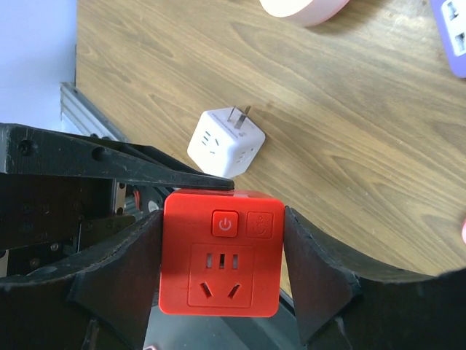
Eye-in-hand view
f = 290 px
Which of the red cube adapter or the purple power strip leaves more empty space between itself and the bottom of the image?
the purple power strip
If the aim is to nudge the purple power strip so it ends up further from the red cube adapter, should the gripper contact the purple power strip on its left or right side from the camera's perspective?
left
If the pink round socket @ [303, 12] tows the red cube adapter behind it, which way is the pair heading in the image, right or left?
right
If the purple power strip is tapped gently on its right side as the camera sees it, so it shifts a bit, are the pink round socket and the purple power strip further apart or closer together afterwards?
closer together
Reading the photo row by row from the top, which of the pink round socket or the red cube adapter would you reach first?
the pink round socket
